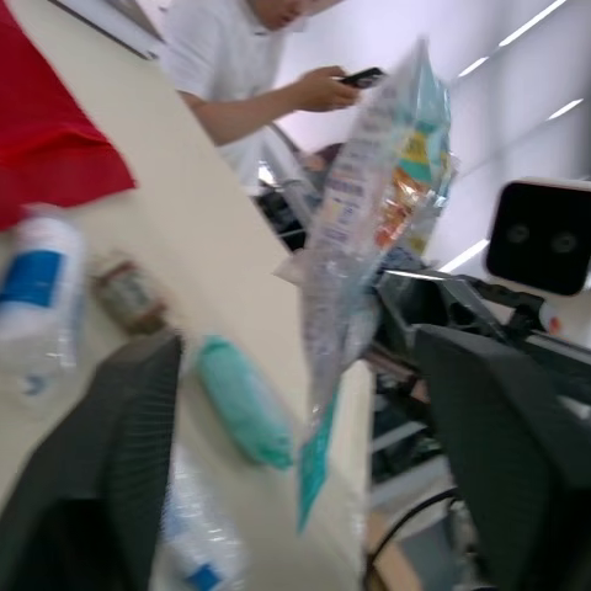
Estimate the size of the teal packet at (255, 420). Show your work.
True span ≈ 10.1 cm
Edges: (210, 335), (281, 469)
Span in the image = √((281 − 210)² + (469 − 335)²) = 152 px
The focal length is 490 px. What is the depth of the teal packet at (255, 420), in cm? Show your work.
Distance from the camera = focal length × true span ÷ span in the image = 490 × 10.1 ÷ 152 = 32.6 cm
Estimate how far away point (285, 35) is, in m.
1.002
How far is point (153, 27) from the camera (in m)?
0.683
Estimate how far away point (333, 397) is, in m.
0.139
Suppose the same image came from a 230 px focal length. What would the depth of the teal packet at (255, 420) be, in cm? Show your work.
Distance from the camera = focal length × true span ÷ span in the image = 230 × 10.1 ÷ 152 = 15.3 cm
